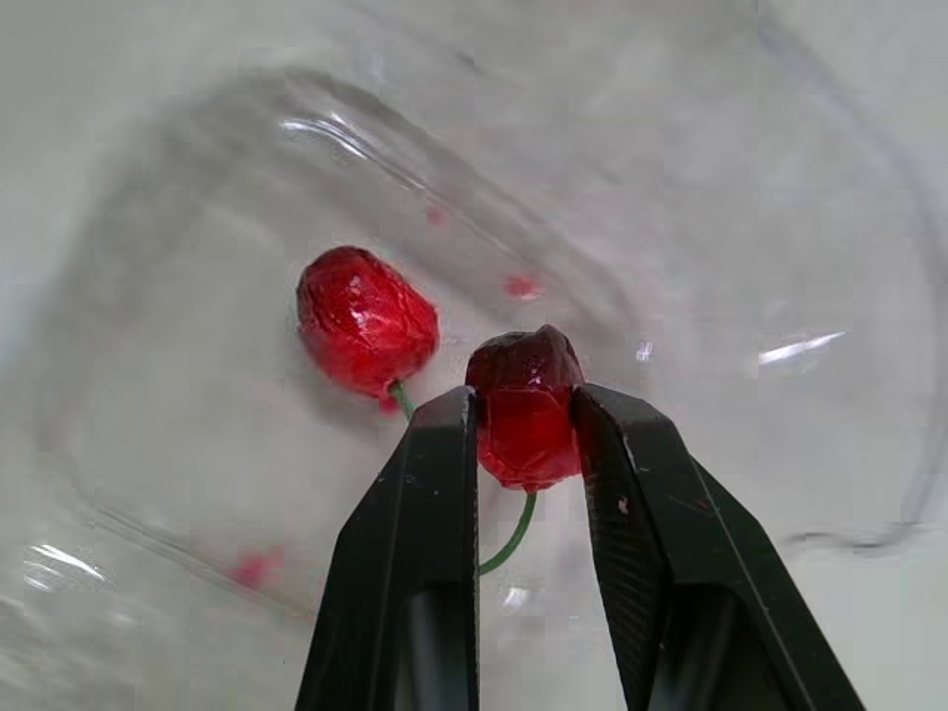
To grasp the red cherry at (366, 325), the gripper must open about 3.2 cm.
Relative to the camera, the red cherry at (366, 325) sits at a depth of 11.9 cm.
